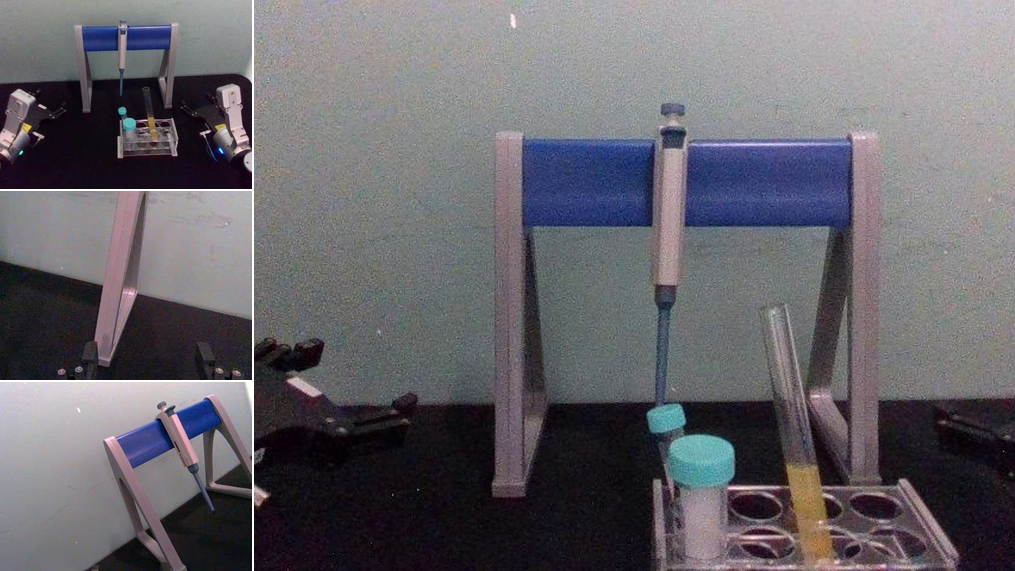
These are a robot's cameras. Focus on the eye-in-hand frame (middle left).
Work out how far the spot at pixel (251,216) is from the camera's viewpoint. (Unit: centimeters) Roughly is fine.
Roughly 35 cm from the viewpoint.
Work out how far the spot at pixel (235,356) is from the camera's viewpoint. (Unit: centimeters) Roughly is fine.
Roughly 34 cm from the viewpoint.
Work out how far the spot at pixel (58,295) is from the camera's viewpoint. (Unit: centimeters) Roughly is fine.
Roughly 41 cm from the viewpoint.
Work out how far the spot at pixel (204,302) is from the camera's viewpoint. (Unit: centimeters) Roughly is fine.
Roughly 43 cm from the viewpoint.
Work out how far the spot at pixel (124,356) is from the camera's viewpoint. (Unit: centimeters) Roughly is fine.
Roughly 32 cm from the viewpoint.
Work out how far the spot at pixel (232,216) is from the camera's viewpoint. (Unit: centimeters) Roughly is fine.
Roughly 35 cm from the viewpoint.
